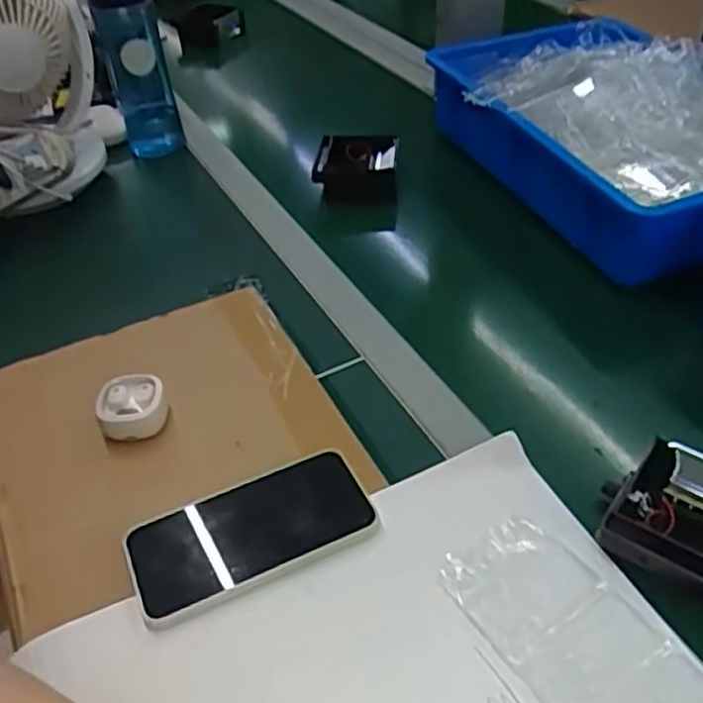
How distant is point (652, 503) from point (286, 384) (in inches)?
11.46

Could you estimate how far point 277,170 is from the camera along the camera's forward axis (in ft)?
5.056

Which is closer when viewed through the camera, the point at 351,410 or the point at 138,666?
the point at 138,666

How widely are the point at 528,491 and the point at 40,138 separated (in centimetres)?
62.8

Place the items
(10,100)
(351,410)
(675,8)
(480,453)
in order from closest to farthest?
(480,453)
(351,410)
(10,100)
(675,8)

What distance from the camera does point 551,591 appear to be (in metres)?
0.442

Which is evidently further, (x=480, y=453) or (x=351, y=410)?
(x=351, y=410)

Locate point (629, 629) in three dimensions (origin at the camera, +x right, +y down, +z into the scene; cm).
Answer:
(16.2, 16.2, 42.3)

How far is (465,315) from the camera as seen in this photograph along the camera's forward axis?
46.33 inches

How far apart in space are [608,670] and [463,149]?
695mm

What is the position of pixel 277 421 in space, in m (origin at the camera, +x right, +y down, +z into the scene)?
(-0.058, 0.055, 0.569)

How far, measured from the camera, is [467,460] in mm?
519

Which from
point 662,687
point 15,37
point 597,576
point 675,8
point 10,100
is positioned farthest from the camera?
point 675,8

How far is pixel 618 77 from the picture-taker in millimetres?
740

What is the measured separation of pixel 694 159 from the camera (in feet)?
2.291

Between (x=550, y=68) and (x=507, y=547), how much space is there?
0.596 m

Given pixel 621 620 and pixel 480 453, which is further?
pixel 480 453

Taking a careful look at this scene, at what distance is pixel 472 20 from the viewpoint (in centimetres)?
107.6

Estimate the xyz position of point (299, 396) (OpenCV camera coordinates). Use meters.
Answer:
(-0.042, 0.037, 0.589)

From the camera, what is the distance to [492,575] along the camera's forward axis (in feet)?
1.488

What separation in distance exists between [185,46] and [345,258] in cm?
79.5

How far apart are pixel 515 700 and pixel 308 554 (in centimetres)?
14.6

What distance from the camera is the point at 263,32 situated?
128.2cm
